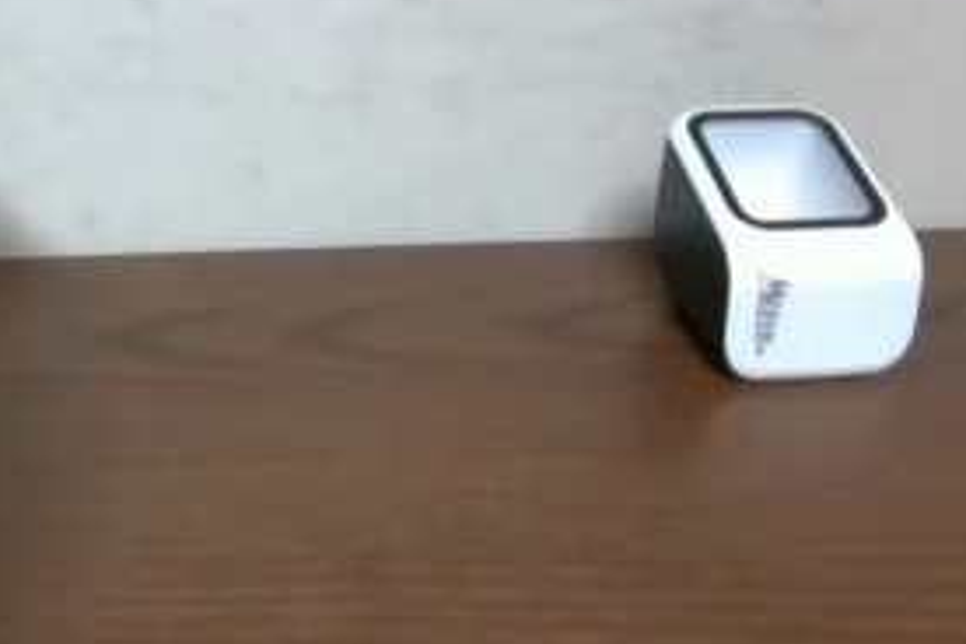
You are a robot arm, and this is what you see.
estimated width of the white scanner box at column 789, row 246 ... 11.0 centimetres
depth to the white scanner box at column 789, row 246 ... 47.8 centimetres
